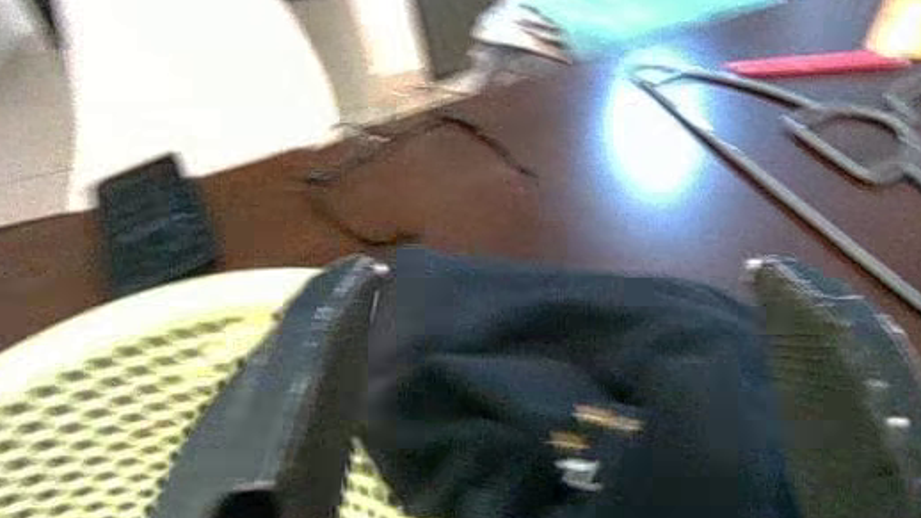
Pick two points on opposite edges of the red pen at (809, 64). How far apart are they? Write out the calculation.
True size ≈ 12.5 cm
Edges: (729, 70), (902, 58)
Size in pixels = √((902 - 729)² + (70 - 58)²) = 173 px
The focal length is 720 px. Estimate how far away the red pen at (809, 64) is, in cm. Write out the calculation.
Distance = focal length · true size / size in pixels = 720 · 12.5 / 173 = 52.0 cm
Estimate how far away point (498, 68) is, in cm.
86.2
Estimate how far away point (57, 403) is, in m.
0.286
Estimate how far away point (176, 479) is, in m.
0.067
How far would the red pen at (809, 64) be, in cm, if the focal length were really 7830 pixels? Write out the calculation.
Distance = focal length · true size / size in pixels = 7830 · 12.5 / 173 = 565.8 cm
